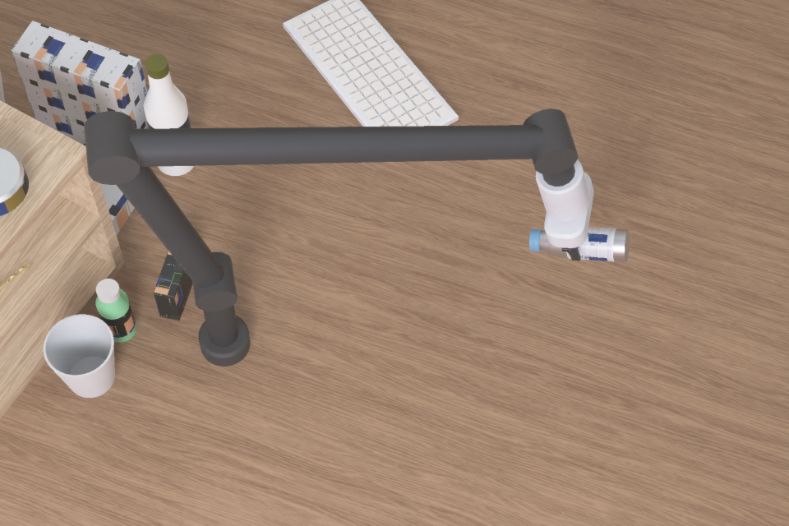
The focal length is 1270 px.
Q1. Compute the depth of the bottle at (115, 310) in camera coordinates.
A1. Approximately 1.68 m.

Q2. Work out how much farther the spot at pixel (364, 57) lies from the camera than the cup at (82, 354) does.
A2. 0.26 m more distance.

Q3. Can you tell me which is farther away, the keyboard at (367, 66) or the spot at pixel (237, 478)?
A3. The keyboard at (367, 66), I'd say.

Q4. Can you tell how far the box at (76, 80) is from the camera?
A4. 1.72 m from the camera.

Q5. How far is the spot at pixel (20, 376) from where the picture was taken?
A5. Estimated at 1.70 m.

Q6. Which is at a greater distance from the camera, the spot at pixel (163, 264) or the spot at pixel (393, 32)?
A6. I'd go with the spot at pixel (393, 32).

Q7. how far the box at (76, 80) from the cup at (82, 354)
A7. Somewhere around 0.37 m.

